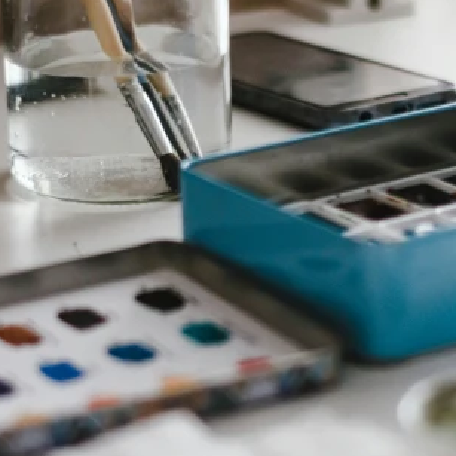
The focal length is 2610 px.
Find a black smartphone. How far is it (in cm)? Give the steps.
Location: (323, 82)
Endpoints: (230, 67), (453, 100)
Apparent size = √((453 - 230)² + (100 - 67)²) = 225 px
Physical size ≈ 9.4 cm
Distance = focal length · physical size / apparent size = 2610 · 9.4 / 225 = 109.0 cm
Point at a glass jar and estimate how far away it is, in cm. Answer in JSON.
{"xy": [112, 48], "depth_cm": 96.0}
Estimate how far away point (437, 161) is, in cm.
92.9
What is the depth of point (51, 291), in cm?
86.5
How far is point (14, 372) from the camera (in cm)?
81.3
